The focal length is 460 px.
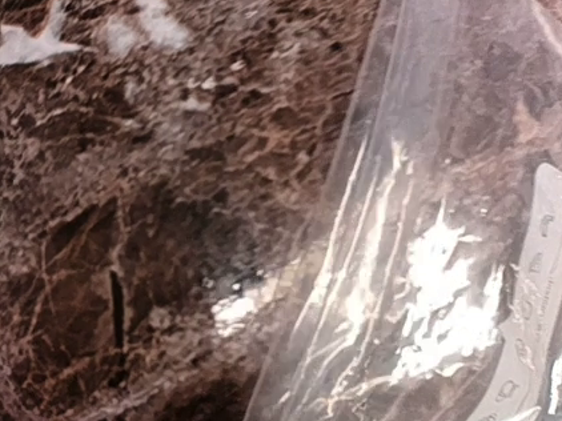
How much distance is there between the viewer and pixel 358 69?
10.8 centimetres

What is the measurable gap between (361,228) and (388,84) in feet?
0.122

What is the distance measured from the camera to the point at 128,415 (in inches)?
3.67

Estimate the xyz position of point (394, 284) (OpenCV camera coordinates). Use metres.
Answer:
(0.030, 0.020, 0.117)

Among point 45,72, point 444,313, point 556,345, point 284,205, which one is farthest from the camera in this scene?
point 556,345

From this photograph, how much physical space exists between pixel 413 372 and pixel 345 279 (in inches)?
1.55

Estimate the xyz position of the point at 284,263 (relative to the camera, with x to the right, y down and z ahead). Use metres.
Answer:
(0.001, 0.012, 0.105)

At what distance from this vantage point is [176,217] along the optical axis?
0.094 metres

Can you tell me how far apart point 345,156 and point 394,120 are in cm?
1.8

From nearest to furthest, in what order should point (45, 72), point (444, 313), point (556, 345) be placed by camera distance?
point (45, 72)
point (444, 313)
point (556, 345)

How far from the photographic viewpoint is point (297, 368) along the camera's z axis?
0.108 m

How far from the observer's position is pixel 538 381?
0.151 m

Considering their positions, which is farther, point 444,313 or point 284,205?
point 444,313

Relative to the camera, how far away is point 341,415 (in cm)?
11.5

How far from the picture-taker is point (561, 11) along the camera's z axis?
0.461 feet

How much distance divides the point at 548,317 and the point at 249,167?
5.01 inches

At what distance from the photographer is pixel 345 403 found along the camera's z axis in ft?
0.378

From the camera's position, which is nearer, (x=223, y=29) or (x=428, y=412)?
(x=223, y=29)

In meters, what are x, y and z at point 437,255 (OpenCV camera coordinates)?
(0.044, 0.013, 0.122)

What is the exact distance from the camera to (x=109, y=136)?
3.45 inches

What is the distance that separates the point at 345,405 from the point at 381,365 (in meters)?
0.015

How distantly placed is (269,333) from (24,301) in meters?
0.056

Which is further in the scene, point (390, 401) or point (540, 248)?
point (540, 248)
